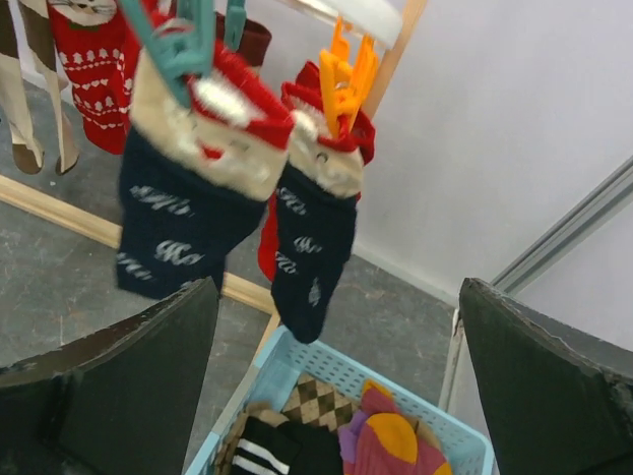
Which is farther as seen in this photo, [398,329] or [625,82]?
[398,329]

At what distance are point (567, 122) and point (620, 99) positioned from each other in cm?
5.6

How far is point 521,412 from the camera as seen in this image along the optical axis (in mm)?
96

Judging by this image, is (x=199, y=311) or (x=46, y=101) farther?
(x=46, y=101)

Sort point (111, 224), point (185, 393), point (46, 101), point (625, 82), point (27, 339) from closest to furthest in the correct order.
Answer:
1. point (185, 393)
2. point (625, 82)
3. point (27, 339)
4. point (111, 224)
5. point (46, 101)

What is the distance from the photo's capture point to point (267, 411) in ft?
1.715

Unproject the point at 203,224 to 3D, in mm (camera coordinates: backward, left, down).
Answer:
(-238, 59, -7)

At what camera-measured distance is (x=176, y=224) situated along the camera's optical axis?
0.243 m

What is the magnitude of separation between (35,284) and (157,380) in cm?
55.3

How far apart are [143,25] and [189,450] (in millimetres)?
464

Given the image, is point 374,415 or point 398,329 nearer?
point 374,415

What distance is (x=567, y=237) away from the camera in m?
0.559

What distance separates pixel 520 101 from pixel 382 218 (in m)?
0.271

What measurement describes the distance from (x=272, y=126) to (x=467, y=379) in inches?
22.59

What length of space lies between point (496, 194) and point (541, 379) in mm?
550

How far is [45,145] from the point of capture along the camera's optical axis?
27.14 inches

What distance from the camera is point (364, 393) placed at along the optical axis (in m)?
0.527

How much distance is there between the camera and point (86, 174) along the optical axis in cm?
68.0

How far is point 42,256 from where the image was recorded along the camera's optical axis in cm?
58.4

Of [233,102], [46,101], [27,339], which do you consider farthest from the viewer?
[46,101]

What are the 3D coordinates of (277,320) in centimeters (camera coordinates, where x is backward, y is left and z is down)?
(-61.7, 5.2, 11.6)

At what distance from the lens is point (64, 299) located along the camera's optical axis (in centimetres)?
55.9

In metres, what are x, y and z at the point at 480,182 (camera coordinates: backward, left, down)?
(-0.589, -0.225, -0.075)
